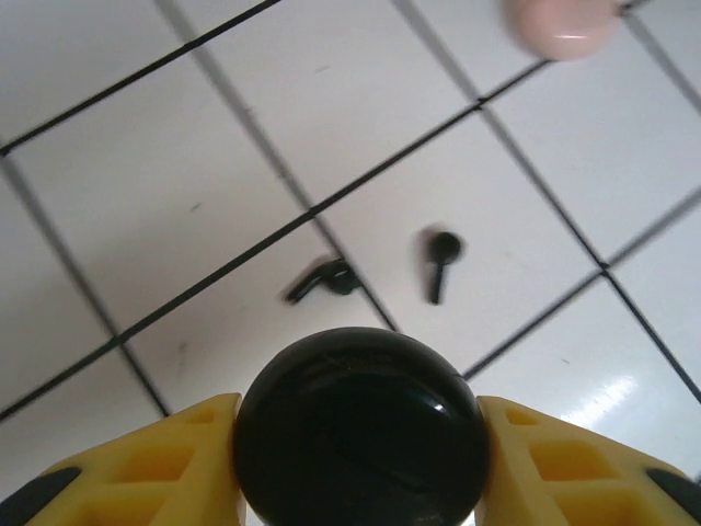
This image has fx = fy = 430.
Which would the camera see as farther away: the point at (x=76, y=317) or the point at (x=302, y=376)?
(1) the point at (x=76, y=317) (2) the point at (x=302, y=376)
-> 1
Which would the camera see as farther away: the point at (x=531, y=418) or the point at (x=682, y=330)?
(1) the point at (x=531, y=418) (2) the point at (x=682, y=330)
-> 2
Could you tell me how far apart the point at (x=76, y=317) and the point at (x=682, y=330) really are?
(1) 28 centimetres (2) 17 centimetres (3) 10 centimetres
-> 1
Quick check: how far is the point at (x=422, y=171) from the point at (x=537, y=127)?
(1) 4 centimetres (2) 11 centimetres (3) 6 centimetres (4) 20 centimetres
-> 3
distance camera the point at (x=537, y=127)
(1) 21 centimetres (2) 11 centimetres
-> 1
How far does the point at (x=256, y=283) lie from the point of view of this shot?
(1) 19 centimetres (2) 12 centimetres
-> 1
